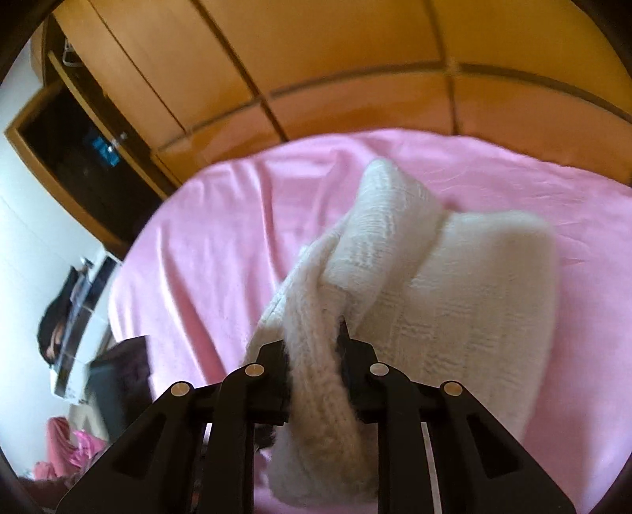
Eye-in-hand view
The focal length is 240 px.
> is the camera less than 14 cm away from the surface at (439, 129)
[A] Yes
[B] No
[B] No
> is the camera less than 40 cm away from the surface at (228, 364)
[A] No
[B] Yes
[B] Yes
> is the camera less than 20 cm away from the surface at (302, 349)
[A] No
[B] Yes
[B] Yes
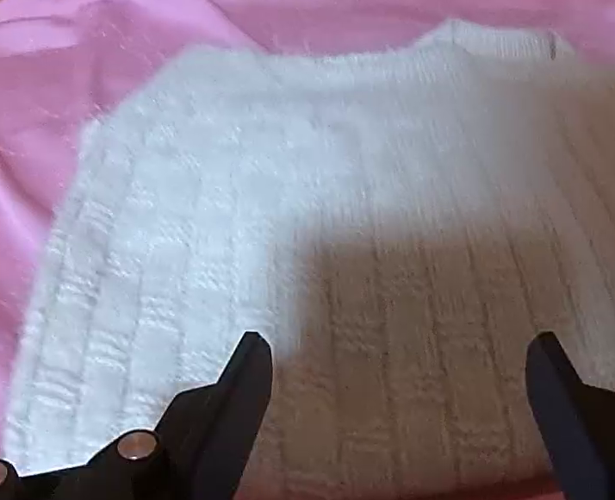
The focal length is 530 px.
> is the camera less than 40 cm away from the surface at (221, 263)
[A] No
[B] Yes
[B] Yes
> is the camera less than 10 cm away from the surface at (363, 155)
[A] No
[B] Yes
[A] No
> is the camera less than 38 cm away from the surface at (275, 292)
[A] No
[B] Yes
[B] Yes
